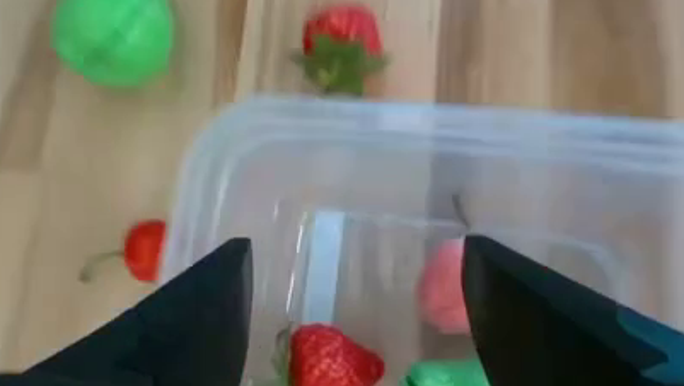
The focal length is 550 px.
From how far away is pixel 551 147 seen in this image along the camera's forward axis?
168 millimetres

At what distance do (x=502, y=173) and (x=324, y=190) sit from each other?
0.232 ft

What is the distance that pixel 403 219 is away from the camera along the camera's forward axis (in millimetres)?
223

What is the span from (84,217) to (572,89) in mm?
217

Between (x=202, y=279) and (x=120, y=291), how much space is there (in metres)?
0.17

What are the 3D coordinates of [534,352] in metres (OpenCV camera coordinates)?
(0.027, 0.022, 0.080)

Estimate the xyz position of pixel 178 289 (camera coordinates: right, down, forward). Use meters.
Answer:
(-0.024, 0.014, 0.080)

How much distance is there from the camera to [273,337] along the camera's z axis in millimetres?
224

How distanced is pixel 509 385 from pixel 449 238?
5.18 inches

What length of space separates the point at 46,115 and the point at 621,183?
255mm

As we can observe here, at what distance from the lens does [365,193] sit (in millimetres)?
227

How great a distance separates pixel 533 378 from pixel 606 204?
15.1 centimetres

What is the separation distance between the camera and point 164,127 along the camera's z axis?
248mm

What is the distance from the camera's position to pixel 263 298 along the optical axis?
0.23 m

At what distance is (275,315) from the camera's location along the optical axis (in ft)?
0.74

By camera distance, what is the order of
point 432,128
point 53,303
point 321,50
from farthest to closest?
1. point 53,303
2. point 321,50
3. point 432,128

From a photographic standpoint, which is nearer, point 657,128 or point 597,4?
point 657,128

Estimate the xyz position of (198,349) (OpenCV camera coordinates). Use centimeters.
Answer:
(-1.8, 2.0, 7.1)

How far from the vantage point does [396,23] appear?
238 mm

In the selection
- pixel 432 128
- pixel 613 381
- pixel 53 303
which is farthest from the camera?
pixel 53 303

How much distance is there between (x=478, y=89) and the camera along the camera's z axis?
0.746 feet

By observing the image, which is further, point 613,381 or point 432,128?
point 432,128

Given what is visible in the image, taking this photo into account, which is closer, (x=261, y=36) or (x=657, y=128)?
(x=657, y=128)
